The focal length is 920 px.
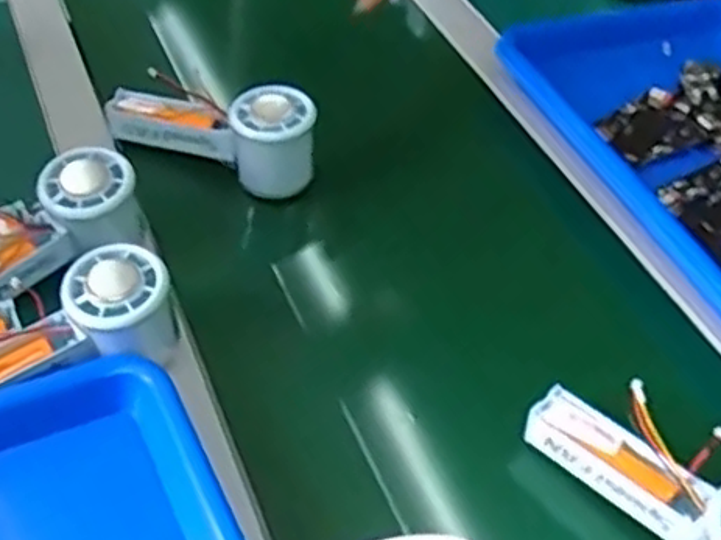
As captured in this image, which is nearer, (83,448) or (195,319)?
(83,448)

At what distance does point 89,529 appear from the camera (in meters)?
0.511

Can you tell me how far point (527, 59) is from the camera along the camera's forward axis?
0.745m

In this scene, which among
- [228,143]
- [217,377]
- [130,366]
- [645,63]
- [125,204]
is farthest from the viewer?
[217,377]

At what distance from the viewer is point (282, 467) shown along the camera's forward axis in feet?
3.373

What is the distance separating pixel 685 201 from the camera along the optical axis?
25.46 inches

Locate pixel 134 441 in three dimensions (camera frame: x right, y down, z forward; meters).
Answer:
(-0.126, 0.095, 0.502)

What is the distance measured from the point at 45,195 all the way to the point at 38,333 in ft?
0.311

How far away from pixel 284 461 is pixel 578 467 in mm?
571

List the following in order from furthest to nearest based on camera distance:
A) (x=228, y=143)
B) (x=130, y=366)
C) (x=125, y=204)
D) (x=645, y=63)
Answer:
(x=645, y=63) → (x=228, y=143) → (x=125, y=204) → (x=130, y=366)

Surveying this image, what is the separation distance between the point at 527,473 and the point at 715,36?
0.473 metres

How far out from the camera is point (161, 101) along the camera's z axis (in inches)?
25.27

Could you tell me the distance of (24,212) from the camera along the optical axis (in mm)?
550

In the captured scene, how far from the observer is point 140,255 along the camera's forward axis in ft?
1.654

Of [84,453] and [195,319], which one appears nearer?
[84,453]

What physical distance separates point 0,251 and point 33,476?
0.438ft

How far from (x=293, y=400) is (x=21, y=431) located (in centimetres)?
53.8

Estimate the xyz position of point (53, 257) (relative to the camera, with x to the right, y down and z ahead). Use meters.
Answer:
(-0.184, -0.007, 0.535)

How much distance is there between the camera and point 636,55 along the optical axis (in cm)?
79.7

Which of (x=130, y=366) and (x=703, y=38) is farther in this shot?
(x=703, y=38)

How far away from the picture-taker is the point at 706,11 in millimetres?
828

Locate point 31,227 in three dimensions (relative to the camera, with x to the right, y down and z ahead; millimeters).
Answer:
(-198, -25, 535)

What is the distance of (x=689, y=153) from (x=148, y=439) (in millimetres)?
439
